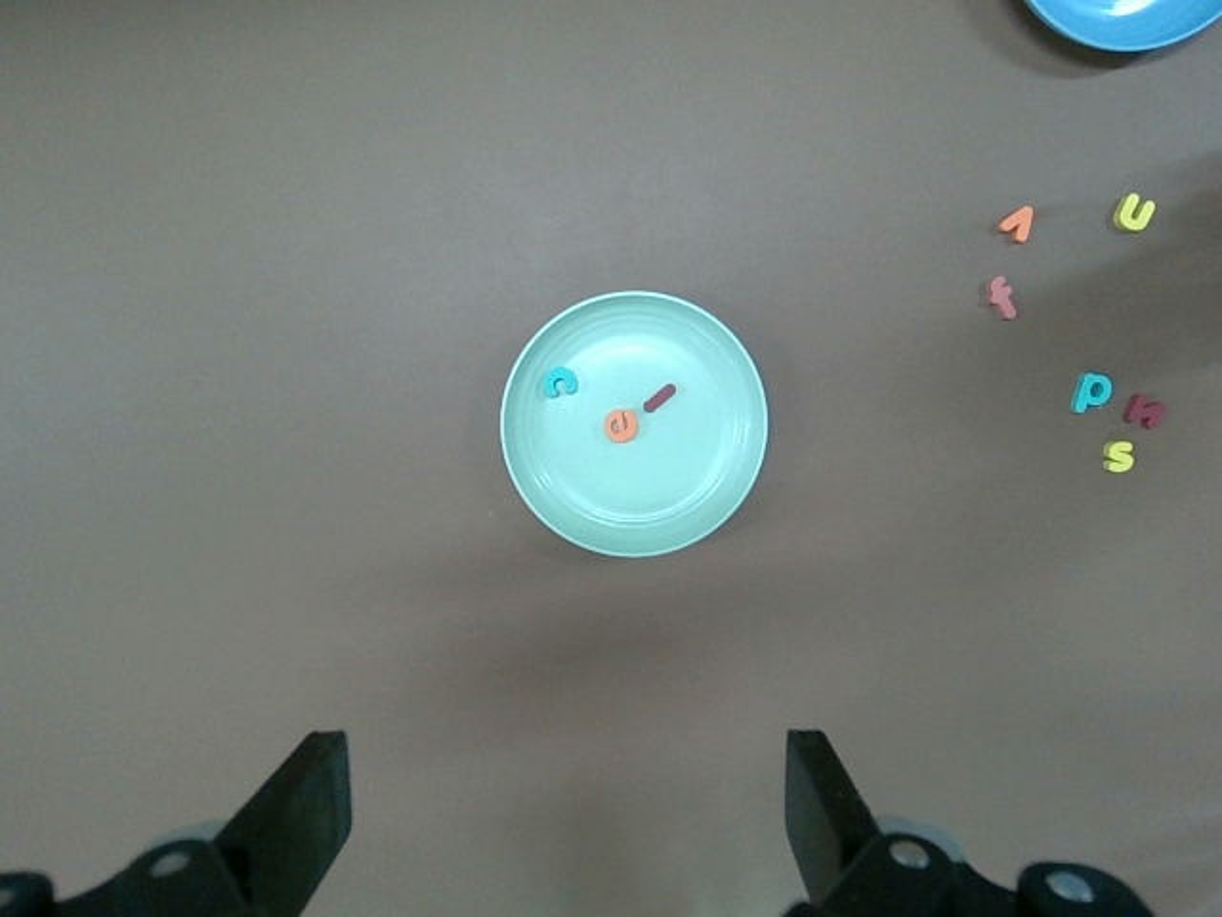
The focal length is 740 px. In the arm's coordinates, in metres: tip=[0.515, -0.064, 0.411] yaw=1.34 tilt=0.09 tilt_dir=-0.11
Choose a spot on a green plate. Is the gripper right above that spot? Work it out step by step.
Green plate: at (705, 478)
Spot straight below the gripper: (597, 452)
Offset right in the picture ≈ 0.082 m
Offset up in the picture ≈ -0.022 m
Picture right, in the arm's axes = (cos(yaw), sin(yaw)) = (cos(1.34), sin(1.34)) = (0.229, 0.973)
Picture up, in the arm's axes = (-sin(yaw), cos(yaw)) = (-0.973, 0.229)
Move = offset right · picture right + offset up · picture up = 0.082 · (0.229, 0.973) + (-0.022) · (-0.973, 0.229) = (0.040, 0.075) m
Target = tip + move = (0.515, -0.064) + (0.040, 0.075) = (0.555, 0.011) m
Distance to move = √(0.040² + 0.075²) = 0.085 m
Lined up (within 0.02 m)? 0.085 ≥ 0.02, so no
